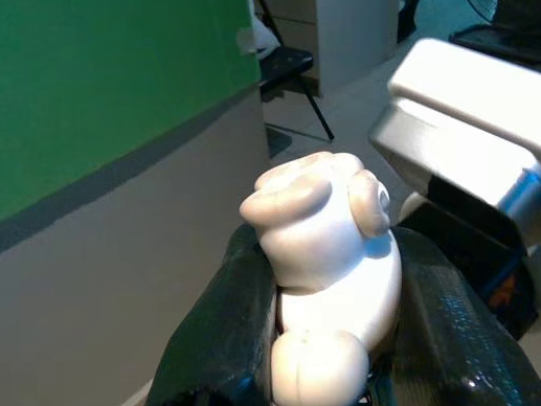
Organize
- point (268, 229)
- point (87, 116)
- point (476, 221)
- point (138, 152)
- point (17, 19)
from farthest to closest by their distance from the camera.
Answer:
point (138, 152), point (87, 116), point (17, 19), point (476, 221), point (268, 229)

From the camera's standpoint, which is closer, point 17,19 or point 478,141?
point 478,141

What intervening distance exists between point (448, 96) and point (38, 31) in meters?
0.502

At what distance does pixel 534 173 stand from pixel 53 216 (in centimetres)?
58.5

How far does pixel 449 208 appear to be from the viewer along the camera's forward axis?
0.106 m

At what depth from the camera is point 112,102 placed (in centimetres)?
55.6

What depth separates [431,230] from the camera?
11.6 centimetres

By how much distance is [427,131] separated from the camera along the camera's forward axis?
0.093m

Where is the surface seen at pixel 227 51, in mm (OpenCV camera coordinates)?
(-70, -247, 705)

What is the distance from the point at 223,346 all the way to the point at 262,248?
0.025m

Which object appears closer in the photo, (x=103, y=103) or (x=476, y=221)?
(x=476, y=221)

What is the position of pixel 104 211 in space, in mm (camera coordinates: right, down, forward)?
(-236, 13, 615)

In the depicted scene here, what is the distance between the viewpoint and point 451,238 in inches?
4.39

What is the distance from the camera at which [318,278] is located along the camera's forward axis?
75 mm

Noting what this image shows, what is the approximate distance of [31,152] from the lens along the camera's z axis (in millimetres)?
501

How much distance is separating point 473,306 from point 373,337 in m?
0.017

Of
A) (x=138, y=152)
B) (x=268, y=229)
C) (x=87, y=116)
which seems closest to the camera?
(x=268, y=229)

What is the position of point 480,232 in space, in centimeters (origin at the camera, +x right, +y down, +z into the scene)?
(5.3, 0.8, 10.5)

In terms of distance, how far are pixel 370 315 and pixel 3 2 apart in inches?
20.37

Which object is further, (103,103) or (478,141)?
(103,103)

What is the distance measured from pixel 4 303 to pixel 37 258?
71 mm

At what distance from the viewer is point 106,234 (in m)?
0.631

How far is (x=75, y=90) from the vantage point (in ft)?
1.688
